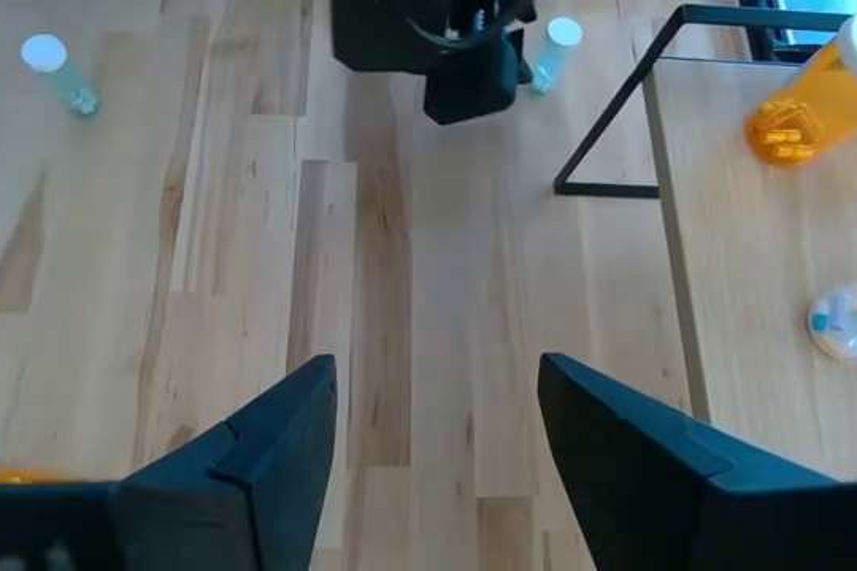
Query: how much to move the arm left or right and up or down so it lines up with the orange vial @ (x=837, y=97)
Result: 7.0 in to the right, 2.2 in up
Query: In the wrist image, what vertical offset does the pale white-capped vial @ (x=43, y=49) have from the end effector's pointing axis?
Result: 3.4 in up
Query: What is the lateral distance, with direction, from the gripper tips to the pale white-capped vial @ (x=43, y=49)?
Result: 10.1 in to the left
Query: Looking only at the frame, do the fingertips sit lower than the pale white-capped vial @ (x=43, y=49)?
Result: yes
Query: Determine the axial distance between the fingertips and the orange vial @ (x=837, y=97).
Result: 5.5 in
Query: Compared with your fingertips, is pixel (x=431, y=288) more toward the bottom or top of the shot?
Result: top
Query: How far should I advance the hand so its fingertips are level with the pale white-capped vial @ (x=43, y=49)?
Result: 11.3 in
